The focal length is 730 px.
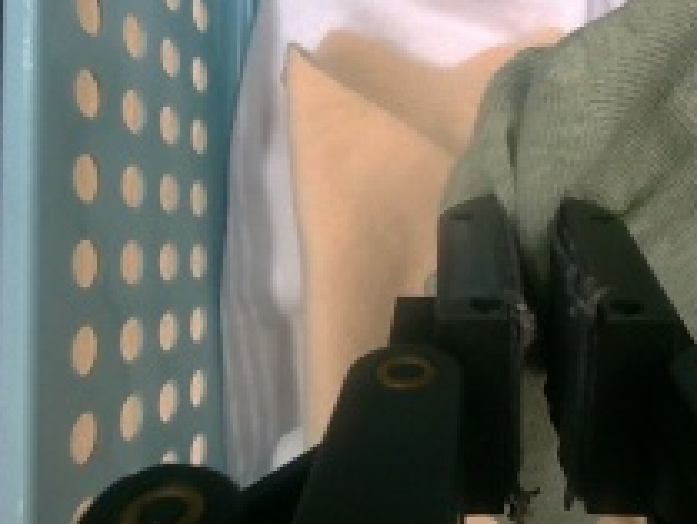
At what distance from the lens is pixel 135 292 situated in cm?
15.2

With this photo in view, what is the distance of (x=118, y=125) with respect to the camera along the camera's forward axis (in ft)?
0.474

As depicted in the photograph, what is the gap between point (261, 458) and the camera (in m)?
0.188

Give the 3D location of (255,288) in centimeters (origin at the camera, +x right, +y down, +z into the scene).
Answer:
(-2.2, 0.6, 18.7)

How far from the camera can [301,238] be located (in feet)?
0.521

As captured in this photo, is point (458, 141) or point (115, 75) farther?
point (458, 141)

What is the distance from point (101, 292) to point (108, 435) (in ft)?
0.088

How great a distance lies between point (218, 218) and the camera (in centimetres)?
19.0

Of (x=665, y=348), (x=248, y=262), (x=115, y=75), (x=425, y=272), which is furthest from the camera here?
(x=248, y=262)

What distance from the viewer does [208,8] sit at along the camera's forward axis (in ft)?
0.603

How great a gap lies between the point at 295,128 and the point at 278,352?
6.2 centimetres

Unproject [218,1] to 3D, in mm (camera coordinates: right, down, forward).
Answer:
(-33, -67, 189)

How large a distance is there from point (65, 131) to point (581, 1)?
0.404 ft

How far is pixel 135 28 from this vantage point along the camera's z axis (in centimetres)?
15.0

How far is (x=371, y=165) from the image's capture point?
0.157 m

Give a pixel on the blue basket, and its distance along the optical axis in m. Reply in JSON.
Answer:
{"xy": [48, 241], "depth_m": 0.126}

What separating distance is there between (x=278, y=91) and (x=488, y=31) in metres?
0.055

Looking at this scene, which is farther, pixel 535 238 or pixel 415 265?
pixel 415 265
